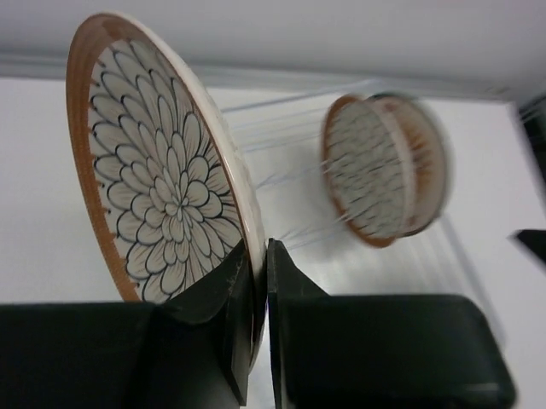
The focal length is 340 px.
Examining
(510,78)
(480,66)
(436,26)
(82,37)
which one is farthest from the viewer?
(510,78)

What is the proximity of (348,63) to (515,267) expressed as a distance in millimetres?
485

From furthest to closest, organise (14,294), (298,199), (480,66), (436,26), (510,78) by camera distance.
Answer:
(510,78), (480,66), (436,26), (298,199), (14,294)

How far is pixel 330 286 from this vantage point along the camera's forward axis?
1.654 ft

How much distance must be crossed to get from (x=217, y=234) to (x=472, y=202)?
23.27 inches

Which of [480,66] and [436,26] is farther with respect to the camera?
[480,66]

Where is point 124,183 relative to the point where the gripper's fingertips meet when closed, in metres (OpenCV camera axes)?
(-0.086, -0.032, 0.056)

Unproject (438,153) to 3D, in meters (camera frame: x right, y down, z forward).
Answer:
(0.194, -0.061, 0.396)

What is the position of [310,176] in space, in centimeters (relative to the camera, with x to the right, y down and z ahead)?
(5.8, -4.7, 56.0)

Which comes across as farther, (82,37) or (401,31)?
(401,31)

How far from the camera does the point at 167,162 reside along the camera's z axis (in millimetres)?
175

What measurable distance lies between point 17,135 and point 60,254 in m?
0.199

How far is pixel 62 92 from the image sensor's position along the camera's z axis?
52.1 cm

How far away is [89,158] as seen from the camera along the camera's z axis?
0.211m

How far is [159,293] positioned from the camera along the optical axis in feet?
0.663

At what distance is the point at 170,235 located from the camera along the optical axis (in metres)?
0.195

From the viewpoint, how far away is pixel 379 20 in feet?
1.842

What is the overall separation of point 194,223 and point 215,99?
442 millimetres

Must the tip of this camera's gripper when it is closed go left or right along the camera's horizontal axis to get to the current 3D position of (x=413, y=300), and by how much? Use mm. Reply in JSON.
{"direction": "right", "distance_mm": 21}

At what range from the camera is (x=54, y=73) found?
0.529 metres

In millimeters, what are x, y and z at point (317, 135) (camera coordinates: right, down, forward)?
(73, -121, 589)

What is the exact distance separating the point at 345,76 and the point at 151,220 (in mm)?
570

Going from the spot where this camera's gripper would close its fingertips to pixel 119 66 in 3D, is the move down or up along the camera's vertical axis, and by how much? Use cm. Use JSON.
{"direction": "up", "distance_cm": 8.6}

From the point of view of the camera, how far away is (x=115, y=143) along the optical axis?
196mm

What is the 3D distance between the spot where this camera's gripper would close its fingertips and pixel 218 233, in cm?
2.8

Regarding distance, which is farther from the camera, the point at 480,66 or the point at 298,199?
the point at 480,66

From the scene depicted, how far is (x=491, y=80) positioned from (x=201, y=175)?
0.836m
